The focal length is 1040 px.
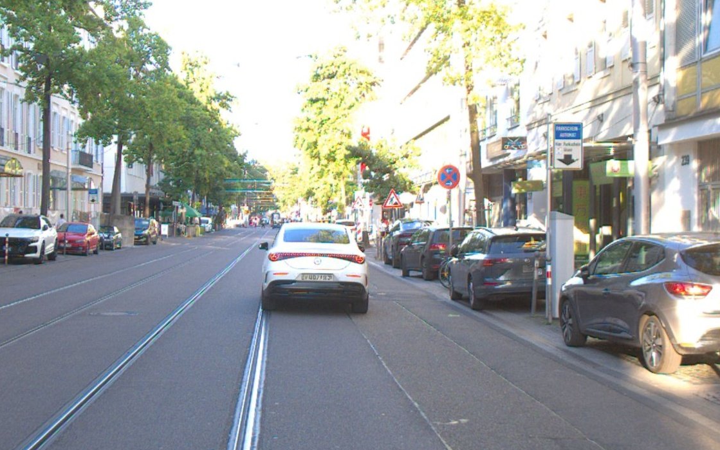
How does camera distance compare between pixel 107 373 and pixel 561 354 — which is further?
pixel 561 354

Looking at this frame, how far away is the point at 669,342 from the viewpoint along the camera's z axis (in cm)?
1118

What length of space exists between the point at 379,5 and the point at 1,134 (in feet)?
113

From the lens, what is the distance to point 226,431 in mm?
7543

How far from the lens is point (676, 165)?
929 inches

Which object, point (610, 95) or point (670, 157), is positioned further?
point (610, 95)

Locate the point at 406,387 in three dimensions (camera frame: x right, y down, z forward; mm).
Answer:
(429, 1441, 9766)

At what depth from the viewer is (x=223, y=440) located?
7355mm

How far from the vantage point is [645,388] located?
409 inches

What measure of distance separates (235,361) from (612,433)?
462cm

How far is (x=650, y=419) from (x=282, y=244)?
9.20 metres

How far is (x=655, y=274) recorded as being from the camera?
11702 mm

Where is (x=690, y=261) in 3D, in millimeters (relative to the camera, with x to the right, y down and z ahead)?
(3525, 373, 11404)

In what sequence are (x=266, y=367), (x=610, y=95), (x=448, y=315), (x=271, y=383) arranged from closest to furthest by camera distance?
(x=271, y=383), (x=266, y=367), (x=448, y=315), (x=610, y=95)

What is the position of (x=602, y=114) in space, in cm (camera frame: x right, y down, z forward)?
(655, -286, 2869)

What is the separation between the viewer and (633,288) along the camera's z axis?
38.9 feet

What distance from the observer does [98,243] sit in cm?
4955

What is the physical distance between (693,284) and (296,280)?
7.02 metres

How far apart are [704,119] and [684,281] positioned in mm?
11098

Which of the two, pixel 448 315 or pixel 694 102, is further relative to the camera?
pixel 694 102

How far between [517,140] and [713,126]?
16.1m

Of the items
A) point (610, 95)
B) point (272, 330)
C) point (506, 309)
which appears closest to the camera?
point (272, 330)

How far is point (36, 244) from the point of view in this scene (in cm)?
3665
